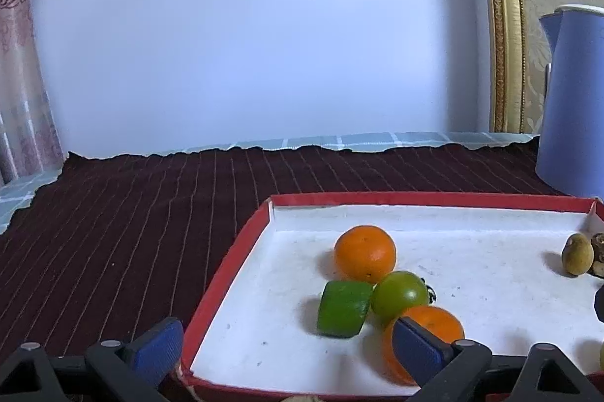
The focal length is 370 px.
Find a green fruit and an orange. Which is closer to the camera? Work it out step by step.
Green fruit: at (342, 311), depth ~ 20.1 cm
Orange: at (364, 253), depth ~ 23.9 cm
Comparison: 20.1 < 23.9
Answer: green fruit
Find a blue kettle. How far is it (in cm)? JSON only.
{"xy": [593, 145], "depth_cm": 30.8}
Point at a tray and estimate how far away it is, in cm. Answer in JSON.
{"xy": [487, 253], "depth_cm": 26.7}
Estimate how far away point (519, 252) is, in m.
0.262
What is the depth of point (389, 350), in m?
0.177
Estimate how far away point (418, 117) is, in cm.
79.5
